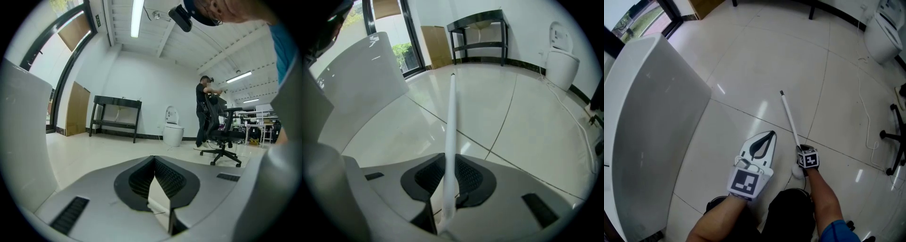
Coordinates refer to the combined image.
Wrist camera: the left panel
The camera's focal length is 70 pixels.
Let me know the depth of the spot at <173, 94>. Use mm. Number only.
2165
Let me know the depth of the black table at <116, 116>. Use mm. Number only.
1786
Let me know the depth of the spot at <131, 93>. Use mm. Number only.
1891
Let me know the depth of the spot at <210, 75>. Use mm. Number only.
2534
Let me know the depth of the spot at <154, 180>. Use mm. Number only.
467
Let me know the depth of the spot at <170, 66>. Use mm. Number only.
2195
